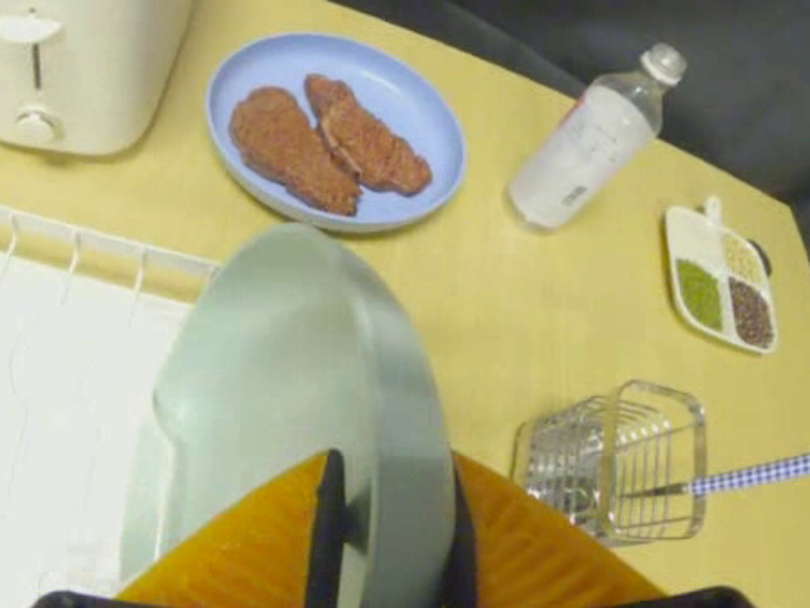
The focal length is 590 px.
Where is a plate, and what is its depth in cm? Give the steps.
Pixel: (277, 58)
Endpoints: (208, 94), (462, 173)
Apparent span = √((462 − 208)² + (173 − 94)²) = 266 px
Real span ≈ 21.2 cm
Depth = focal length × real span ÷ apparent span = 590 × 21.2 ÷ 266 = 47.0 cm
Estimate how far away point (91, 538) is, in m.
0.230
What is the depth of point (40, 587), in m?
0.199
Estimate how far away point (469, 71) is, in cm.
59.5
